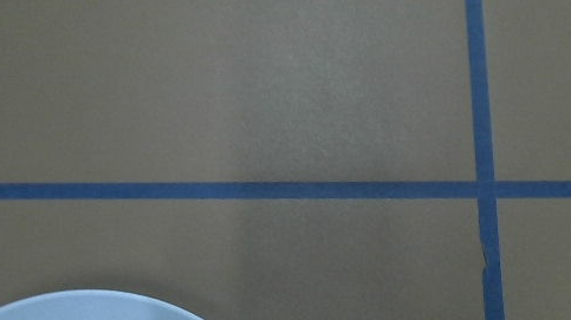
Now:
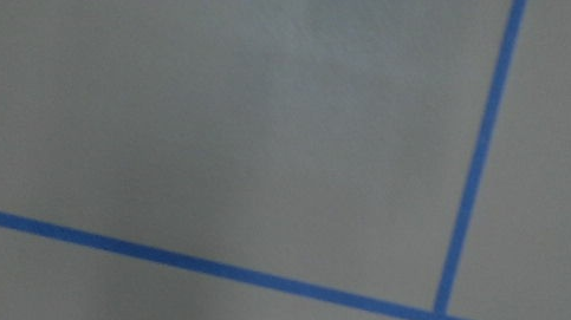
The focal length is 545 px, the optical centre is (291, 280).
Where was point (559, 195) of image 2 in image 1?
out of view
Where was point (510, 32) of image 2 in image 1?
out of view
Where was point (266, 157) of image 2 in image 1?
out of view
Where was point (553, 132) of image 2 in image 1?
out of view
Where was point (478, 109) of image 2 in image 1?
out of view
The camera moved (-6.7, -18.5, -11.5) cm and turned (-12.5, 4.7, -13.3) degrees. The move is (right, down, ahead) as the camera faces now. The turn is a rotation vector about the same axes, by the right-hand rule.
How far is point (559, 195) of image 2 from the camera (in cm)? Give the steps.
Same point in image 1: out of view, so can't triangulate
Depth by eye ≈ 41.9 cm
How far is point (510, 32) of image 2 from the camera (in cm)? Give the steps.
Same point in image 1: out of view, so can't triangulate
Depth by eye ≈ 40.1 cm
